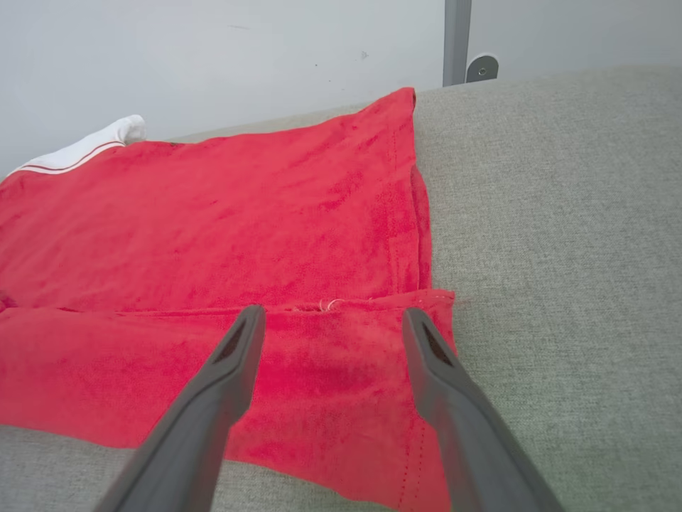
Need to know how much deeper the surface at [428, 22] is than the surface at [182, 245]. In centimetres, please. Return JSON. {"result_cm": 22.0}
Length of the straight line joining the surface at [471, 166] and the surface at [182, 245]? In centimetres, please. Return JSON. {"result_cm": 19.3}
The surface at [104, 314] or the surface at [471, 166], which one's closer? Return JSON. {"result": "surface at [104, 314]"}
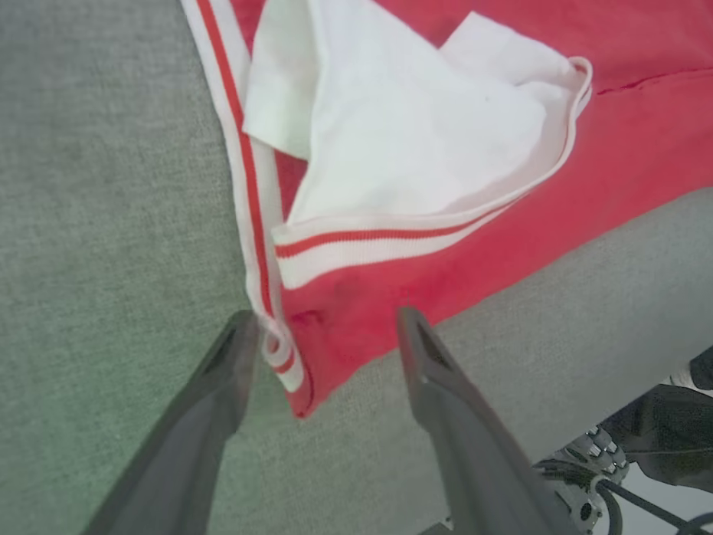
Need to know how much deeper the surface at [647, 340] is than the surface at [521, 246]. In centimetres, please. Return JSON. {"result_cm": 6.4}
Length of the straight line joining the surface at [162, 291] and the surface at [521, 246]? In centimetres, please. Return JSON. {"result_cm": 14.3}
The surface at [541, 507] or the surface at [258, 43], which one's closer? Return JSON. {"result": "surface at [541, 507]"}
